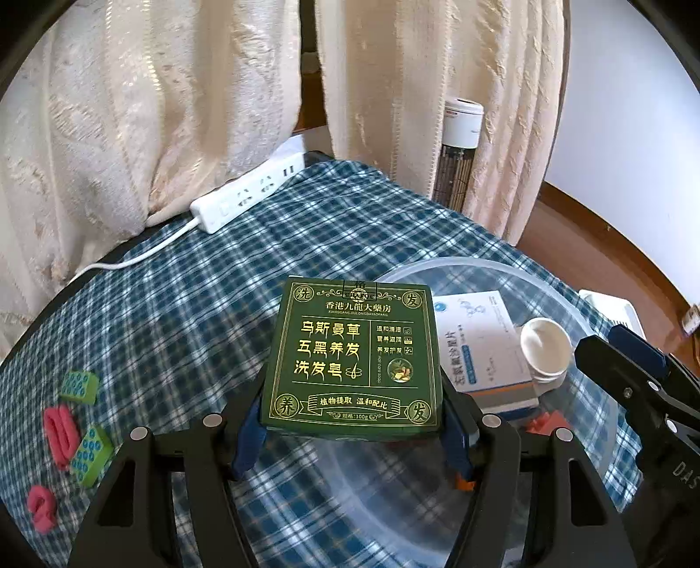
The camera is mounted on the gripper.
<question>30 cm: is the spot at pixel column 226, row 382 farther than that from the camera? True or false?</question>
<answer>false</answer>
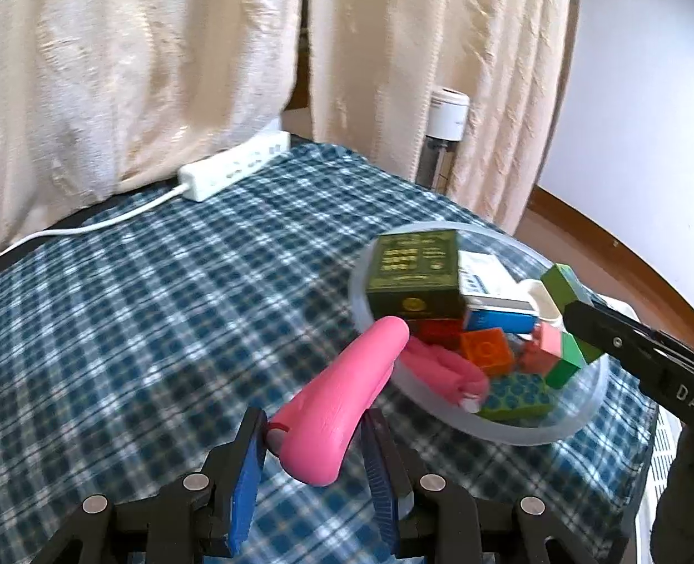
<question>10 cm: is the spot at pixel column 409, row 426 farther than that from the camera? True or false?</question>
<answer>true</answer>
